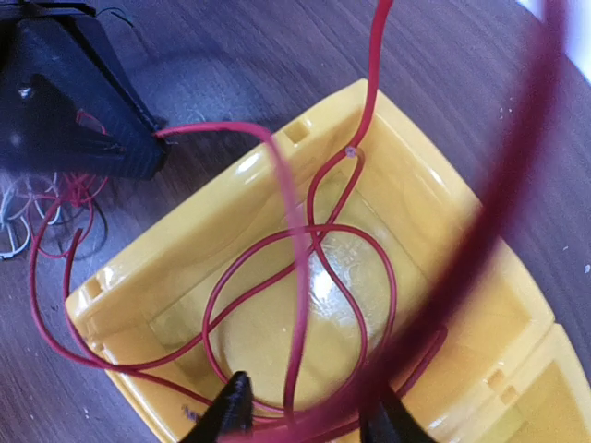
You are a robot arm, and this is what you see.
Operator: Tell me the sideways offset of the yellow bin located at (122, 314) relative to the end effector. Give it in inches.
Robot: Left: 3.1 in
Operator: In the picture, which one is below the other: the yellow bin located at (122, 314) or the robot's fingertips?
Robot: The robot's fingertips
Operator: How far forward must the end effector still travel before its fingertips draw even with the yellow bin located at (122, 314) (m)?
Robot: 0.028 m
